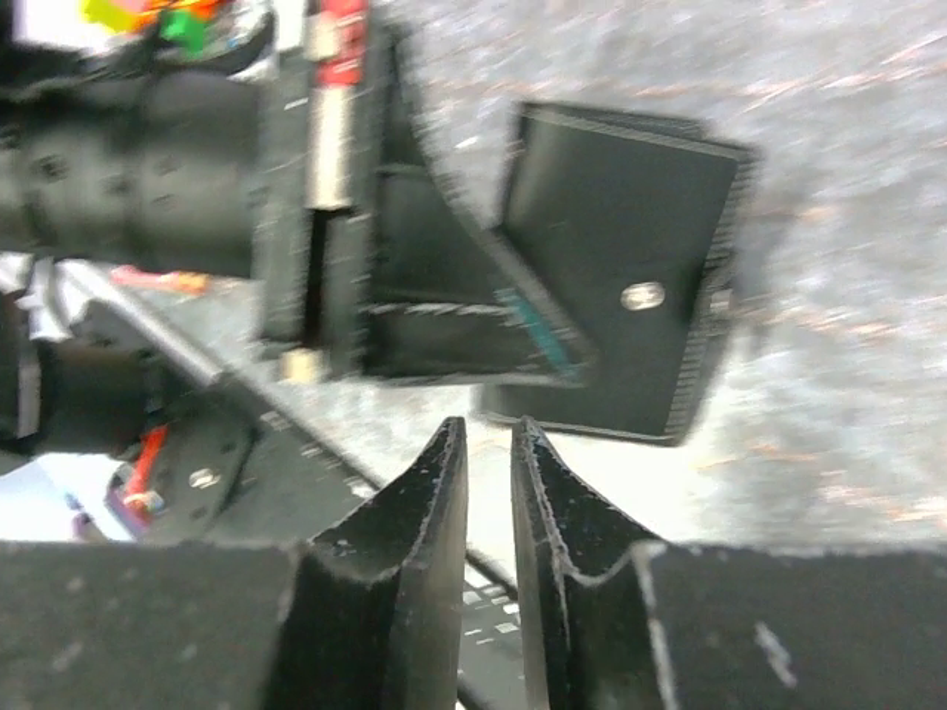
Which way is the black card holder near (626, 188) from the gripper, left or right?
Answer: Right.
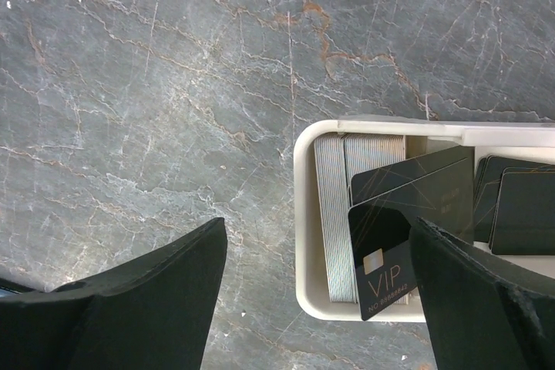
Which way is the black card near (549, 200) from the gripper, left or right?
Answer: Right.
